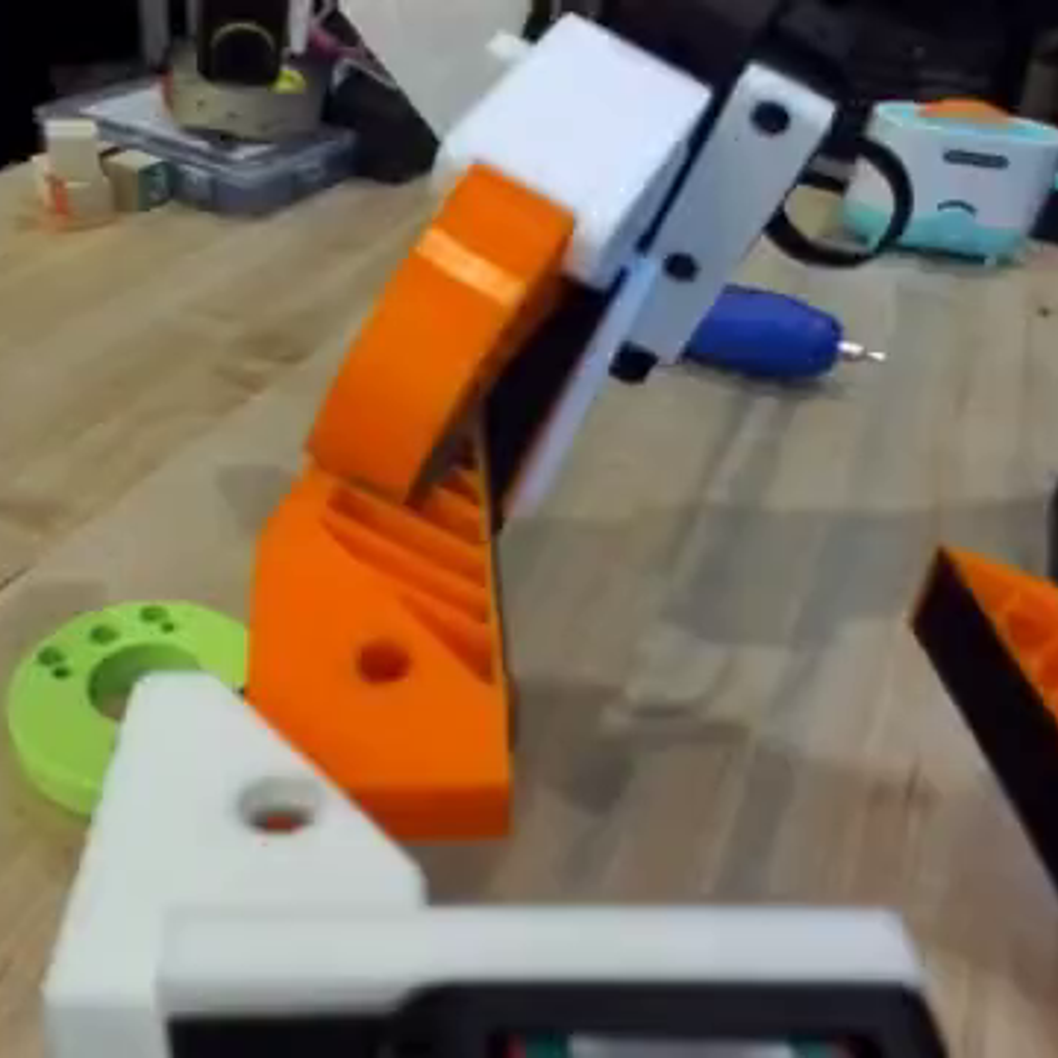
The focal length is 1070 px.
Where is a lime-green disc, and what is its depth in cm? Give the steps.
Location: (127, 642)
Endpoints: (22, 762), (208, 608)
Apparent span = √((208 - 22)² + (762 - 608)²) = 241 px
True span ≈ 8.4 cm
Distance = focal length · true span / apparent span = 1070 · 8.4 / 241 = 37.3 cm
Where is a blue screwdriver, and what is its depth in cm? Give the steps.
Location: (768, 336)
Endpoints: (778, 380), (798, 300)
Apparent span = √((798 - 778)² + (380 - 300)²) = 82 px
True span ≈ 4.4 cm
Distance = focal length · true span / apparent span = 1070 · 4.4 / 82 = 57.4 cm
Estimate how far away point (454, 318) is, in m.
0.168
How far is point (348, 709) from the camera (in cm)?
14.0
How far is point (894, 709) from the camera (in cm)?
40.8
